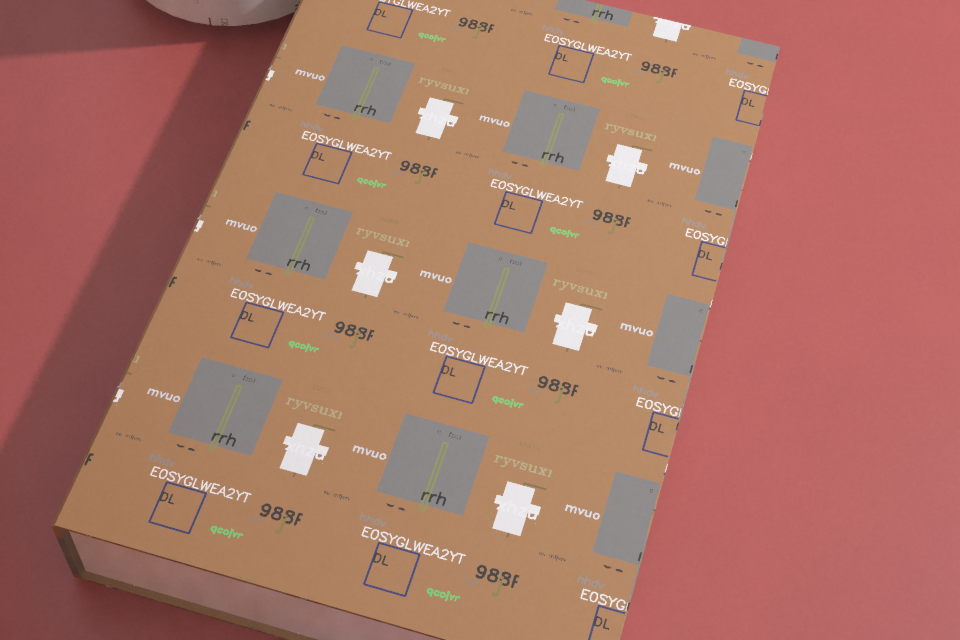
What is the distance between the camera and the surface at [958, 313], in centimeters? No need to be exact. 47 cm
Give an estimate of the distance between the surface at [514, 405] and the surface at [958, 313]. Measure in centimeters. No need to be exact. 13 cm
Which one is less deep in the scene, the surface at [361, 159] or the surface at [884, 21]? the surface at [361, 159]
